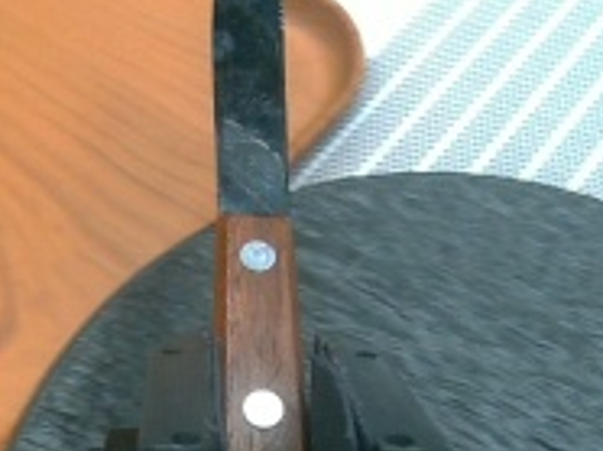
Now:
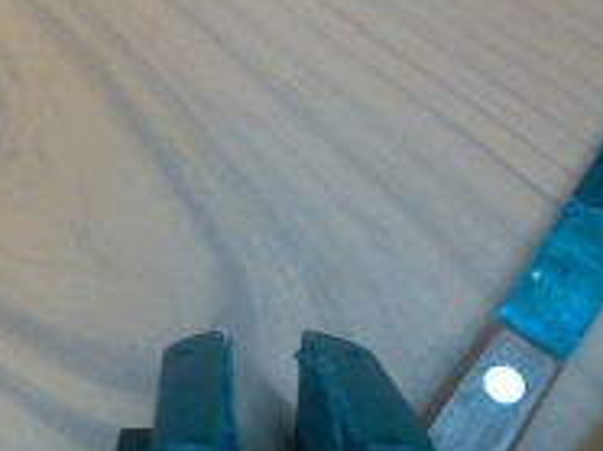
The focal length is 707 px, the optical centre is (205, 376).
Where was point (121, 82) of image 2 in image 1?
out of view
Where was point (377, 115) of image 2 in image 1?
[39, 138]
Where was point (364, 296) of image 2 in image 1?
[18, 241]
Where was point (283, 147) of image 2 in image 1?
out of view
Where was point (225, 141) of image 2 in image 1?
out of view
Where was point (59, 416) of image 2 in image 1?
out of view
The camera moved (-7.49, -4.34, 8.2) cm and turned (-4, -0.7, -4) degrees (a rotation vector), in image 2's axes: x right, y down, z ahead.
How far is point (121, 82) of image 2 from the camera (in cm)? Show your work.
In image 1: out of view, so can't triangulate
Depth ≈ 13.4 cm
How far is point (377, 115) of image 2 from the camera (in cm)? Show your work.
In image 1: (39, 138)
Lens distortion: small
Corrected for the turn = (39, 138) rotated by (4, 0.7, 4) degrees = (63, 71)
Disparity in x = 63 - 377 = -314 px
Pixels from centre = 63 - 205 = -142 px
Depth = (focal length * move right - pixels from centre * move ahead) / disparity = (707 * (-7.49) - (-142) * 8.2) / (-314) = (-5295.43 - (-1164.4)) / (-314) = -4131.03 / (-314) = 13.2 cm
